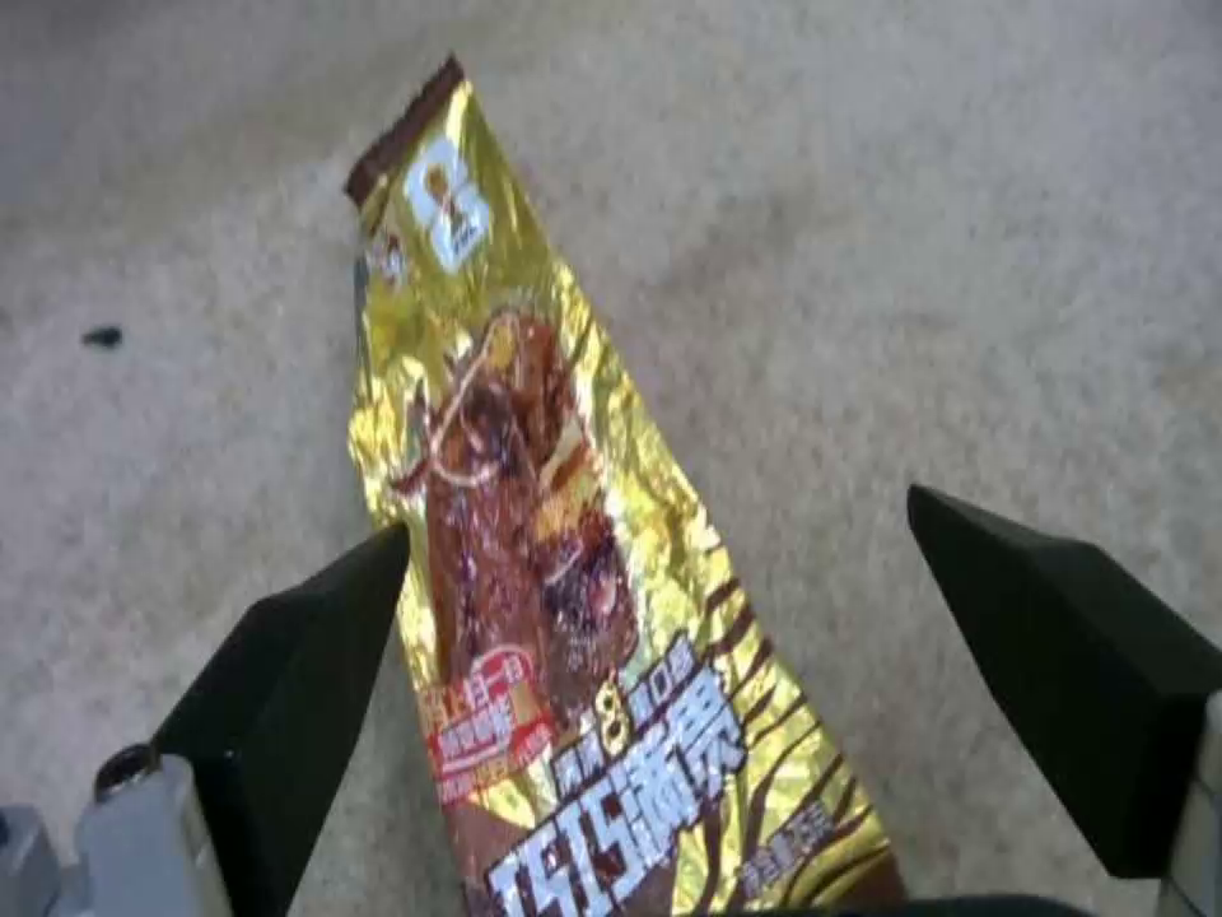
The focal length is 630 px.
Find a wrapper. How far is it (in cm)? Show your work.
Pixel: (522, 483)
Edges: (400, 633), (685, 474)
Span in pixels = sqrt((685 - 400)^2 + (633 - 474)^2) = 326 px
Physical span ≈ 7.3 cm
Depth = focal length * physical span / span in pixels = 630 * 7.3 / 326 = 14.1 cm
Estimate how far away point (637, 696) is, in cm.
13.1
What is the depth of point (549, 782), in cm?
12.4
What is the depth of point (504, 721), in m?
0.130
